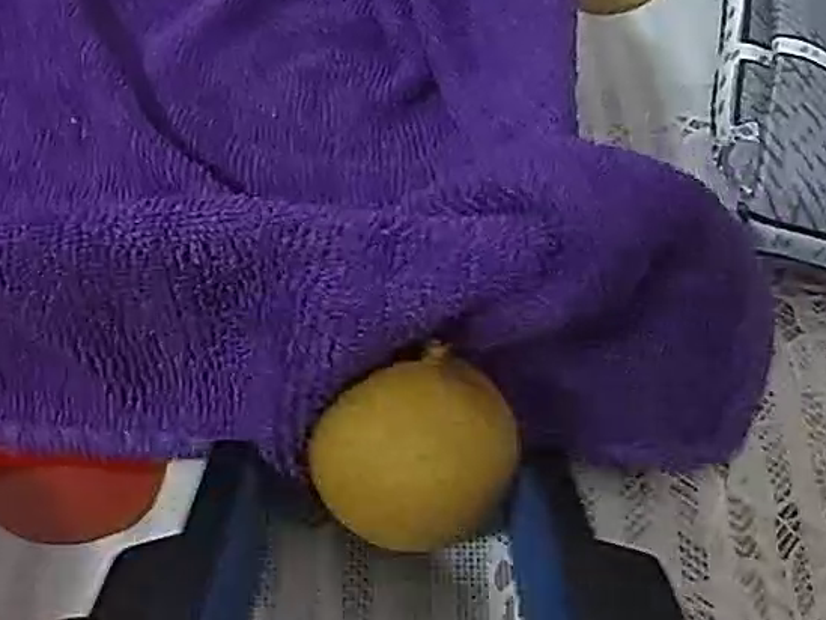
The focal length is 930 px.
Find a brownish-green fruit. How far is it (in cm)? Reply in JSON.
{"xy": [414, 450], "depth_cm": 10.6}
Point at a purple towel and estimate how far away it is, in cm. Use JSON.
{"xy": [97, 85], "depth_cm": 17.0}
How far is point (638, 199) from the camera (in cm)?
11.0
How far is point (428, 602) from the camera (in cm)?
11.7
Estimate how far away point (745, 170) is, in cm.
14.6
